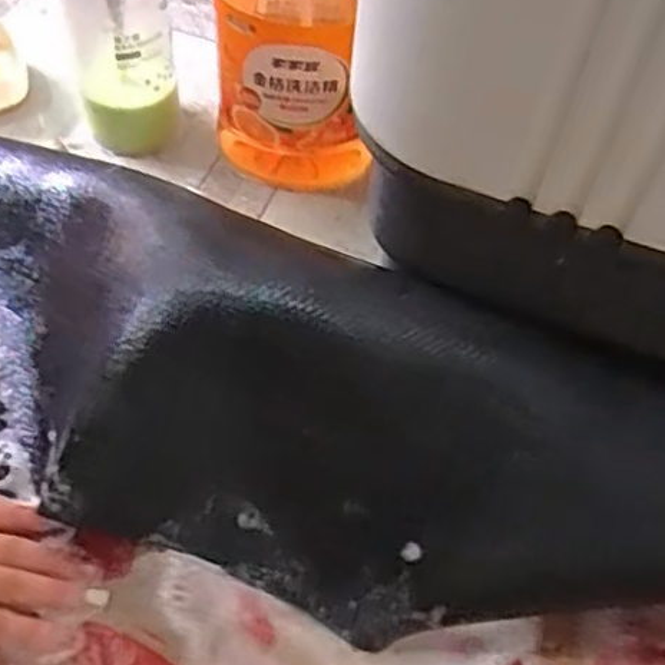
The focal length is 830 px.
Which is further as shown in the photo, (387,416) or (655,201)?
(387,416)

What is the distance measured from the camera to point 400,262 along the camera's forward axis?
0.47 m

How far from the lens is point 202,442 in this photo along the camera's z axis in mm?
454

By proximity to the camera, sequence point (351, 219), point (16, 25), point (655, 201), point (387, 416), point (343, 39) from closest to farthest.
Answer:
1. point (655, 201)
2. point (387, 416)
3. point (343, 39)
4. point (351, 219)
5. point (16, 25)

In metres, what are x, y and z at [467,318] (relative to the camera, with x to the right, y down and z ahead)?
(0.071, -0.007, 0.437)

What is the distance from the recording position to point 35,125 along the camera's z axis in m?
0.66

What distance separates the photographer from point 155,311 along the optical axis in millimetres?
454

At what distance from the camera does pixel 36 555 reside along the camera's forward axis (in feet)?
1.44

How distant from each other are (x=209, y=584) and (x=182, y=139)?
35.3cm

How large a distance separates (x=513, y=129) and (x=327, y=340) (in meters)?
0.14

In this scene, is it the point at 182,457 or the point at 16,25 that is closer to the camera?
the point at 182,457

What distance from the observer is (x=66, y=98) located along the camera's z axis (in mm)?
670

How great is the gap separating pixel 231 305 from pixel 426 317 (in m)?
0.10

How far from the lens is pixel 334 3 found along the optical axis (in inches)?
23.17

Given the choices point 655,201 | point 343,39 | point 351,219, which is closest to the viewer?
point 655,201

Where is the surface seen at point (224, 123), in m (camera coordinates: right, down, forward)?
(-0.081, -0.156, 0.616)

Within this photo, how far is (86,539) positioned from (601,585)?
0.877ft

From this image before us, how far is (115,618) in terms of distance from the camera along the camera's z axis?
430mm

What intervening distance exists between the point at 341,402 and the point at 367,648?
0.413ft

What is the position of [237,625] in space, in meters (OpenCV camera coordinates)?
(-0.049, 0.151, 0.434)

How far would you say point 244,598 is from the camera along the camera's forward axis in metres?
0.44

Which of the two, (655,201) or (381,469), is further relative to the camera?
(381,469)

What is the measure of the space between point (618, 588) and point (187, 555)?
22.2 cm
